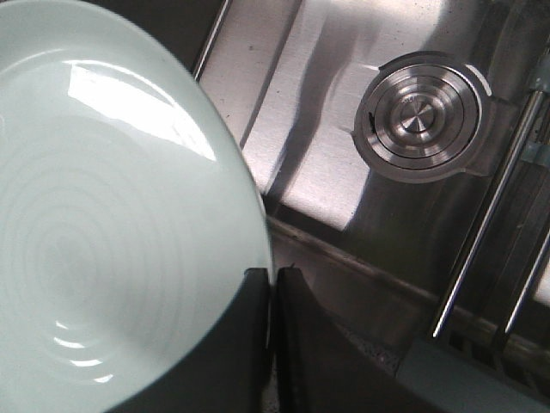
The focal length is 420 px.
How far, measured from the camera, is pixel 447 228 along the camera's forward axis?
0.397 metres

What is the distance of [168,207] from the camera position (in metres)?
0.146

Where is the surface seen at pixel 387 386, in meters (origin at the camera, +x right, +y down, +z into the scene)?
(0.017, 0.030, 0.066)

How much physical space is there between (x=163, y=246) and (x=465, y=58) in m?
0.368

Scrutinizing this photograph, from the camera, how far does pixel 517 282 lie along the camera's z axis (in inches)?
14.66

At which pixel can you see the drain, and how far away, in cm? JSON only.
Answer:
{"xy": [421, 116], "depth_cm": 41.6}

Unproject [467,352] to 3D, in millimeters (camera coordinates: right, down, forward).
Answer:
(98, 83, 219)

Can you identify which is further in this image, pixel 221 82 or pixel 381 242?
pixel 221 82

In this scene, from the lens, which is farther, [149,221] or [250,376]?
[149,221]

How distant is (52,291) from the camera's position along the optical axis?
16.2 cm

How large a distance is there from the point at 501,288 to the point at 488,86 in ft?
0.600

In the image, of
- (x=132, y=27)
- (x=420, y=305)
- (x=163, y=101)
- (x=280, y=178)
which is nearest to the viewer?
(x=132, y=27)

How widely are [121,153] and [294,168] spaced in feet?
1.060

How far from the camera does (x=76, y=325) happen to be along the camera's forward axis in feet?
0.525

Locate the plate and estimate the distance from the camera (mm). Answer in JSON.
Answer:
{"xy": [104, 224], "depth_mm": 153}

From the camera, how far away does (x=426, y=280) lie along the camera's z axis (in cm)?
39.9

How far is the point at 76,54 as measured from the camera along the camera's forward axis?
150 millimetres

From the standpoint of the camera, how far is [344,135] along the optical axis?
44.7cm

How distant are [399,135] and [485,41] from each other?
0.114 metres
